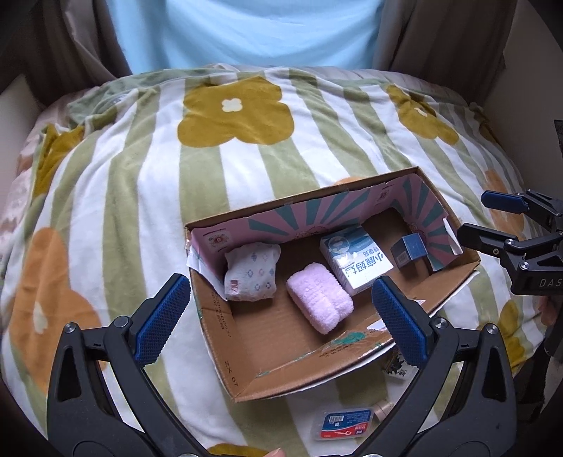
In this image, the depth of the spot at (174, 333) is roughly 0.213 m.
Of the spot at (189, 389) and the spot at (104, 187), the camera is closer to the spot at (189, 389).
The distance from the camera to the spot at (237, 108) is 0.417 m.
The spot at (267, 351) sits 0.218 m from the camera.
Going straight from the spot at (237, 108) to the spot at (389, 56) covers 0.733 m.
Comparing how far the spot at (389, 56) and the spot at (333, 219) are from the camera, the farther is the spot at (389, 56).
